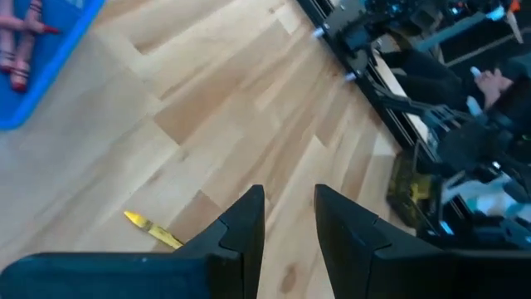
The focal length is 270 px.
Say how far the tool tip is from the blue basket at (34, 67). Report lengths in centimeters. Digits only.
23.6
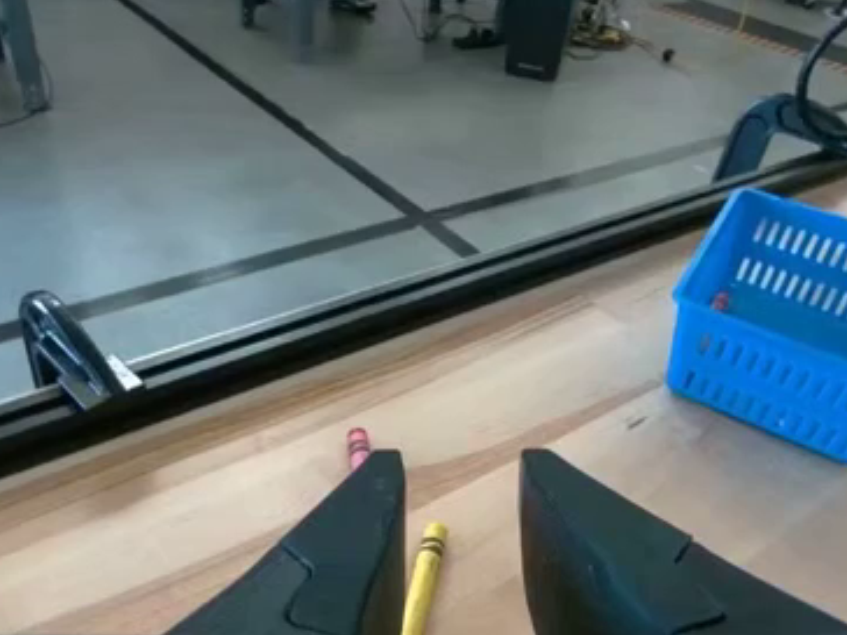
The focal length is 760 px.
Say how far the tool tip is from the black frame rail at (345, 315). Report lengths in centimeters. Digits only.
26.9
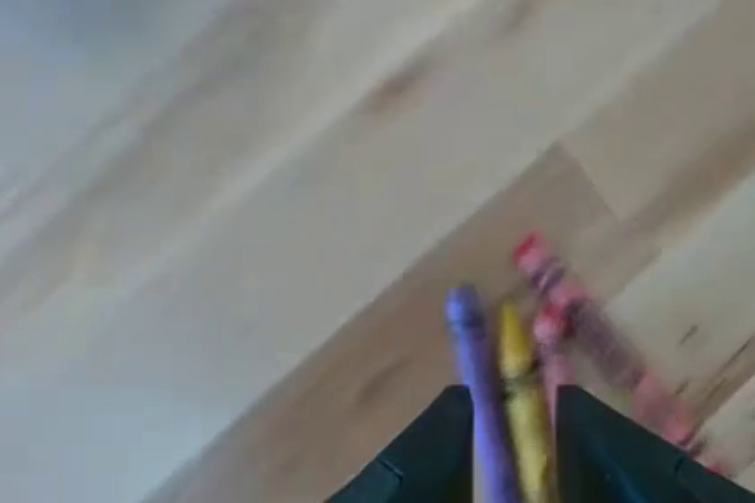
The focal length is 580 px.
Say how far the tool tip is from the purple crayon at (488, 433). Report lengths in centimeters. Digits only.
5.0
